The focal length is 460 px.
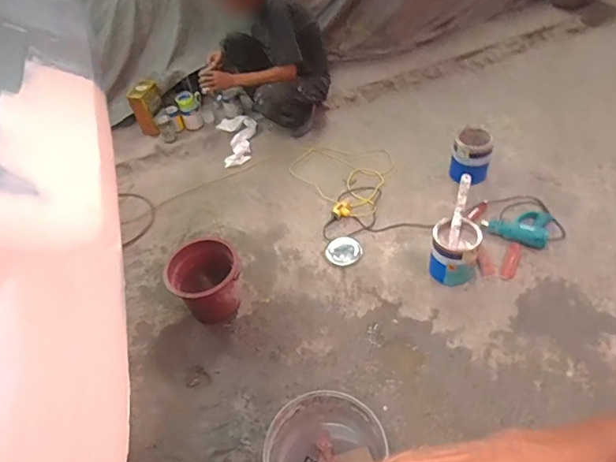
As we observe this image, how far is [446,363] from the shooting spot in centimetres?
151.2

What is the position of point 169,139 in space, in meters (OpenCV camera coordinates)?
(-0.732, -0.480, 2.403)

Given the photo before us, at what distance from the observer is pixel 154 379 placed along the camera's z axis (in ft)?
5.022

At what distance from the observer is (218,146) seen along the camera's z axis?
229.0cm

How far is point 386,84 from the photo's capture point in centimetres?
260.0

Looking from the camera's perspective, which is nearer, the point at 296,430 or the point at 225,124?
the point at 296,430

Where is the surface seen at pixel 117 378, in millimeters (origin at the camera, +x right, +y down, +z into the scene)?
(-144, 111, 338)

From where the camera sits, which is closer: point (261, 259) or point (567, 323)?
point (567, 323)

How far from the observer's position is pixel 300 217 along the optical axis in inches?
77.83

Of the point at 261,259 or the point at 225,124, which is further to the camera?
the point at 225,124

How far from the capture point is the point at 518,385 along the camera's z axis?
4.748ft

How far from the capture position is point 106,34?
90.85 inches

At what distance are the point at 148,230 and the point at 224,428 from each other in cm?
104.9

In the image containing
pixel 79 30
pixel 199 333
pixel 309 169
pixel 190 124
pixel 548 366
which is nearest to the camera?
pixel 79 30

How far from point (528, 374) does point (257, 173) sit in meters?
1.392

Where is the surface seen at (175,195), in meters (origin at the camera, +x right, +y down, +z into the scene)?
(-0.645, -0.170, 2.201)

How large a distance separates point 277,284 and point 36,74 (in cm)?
130.8

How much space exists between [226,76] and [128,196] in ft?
2.457

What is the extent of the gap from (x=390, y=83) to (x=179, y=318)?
1.739m

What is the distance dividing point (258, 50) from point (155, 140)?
752 mm

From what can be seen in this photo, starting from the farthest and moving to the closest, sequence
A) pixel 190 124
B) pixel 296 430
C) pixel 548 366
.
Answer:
pixel 190 124
pixel 548 366
pixel 296 430

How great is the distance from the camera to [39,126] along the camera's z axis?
1.583ft

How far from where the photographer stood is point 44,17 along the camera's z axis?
69.8 centimetres
